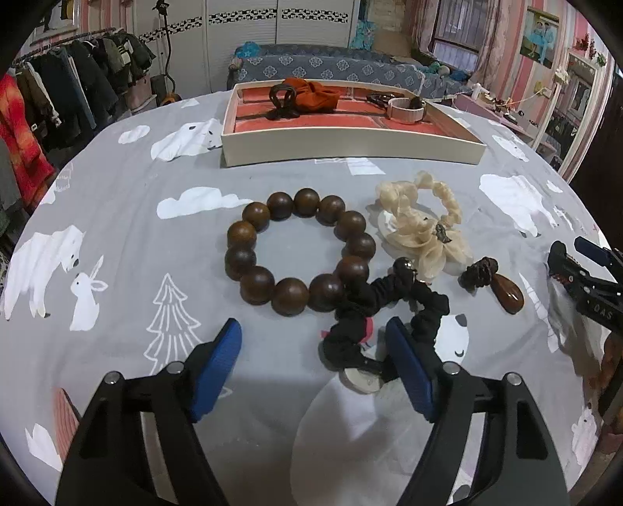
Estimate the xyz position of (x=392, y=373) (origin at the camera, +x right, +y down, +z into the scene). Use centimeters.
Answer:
(3.9, 5.7, 10.2)

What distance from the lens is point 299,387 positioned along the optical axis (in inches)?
4.09

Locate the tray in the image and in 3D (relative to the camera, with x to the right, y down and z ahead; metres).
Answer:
(351,146), at (0.039, -0.109, 0.220)

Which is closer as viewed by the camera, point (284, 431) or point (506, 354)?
point (284, 431)

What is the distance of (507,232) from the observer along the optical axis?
0.600 feet

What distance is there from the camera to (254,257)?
13.8 cm

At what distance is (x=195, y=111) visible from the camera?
0.31 meters

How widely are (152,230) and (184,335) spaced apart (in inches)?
3.75

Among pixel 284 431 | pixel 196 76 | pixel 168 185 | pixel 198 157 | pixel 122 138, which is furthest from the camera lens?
pixel 196 76

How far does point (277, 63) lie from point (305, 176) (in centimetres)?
138.9

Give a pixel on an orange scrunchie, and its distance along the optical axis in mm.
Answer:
(315,95), 284 mm

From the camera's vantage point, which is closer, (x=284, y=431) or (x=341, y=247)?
(x=284, y=431)

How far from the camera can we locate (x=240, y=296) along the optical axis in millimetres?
133

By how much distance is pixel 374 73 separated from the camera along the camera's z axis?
4.025ft

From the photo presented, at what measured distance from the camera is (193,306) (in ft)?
0.41

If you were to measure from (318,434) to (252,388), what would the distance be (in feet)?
0.13

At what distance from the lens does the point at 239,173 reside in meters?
0.20

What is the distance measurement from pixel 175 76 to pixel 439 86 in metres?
3.16

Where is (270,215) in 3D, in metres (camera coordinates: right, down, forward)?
(-0.030, -0.029, 0.170)
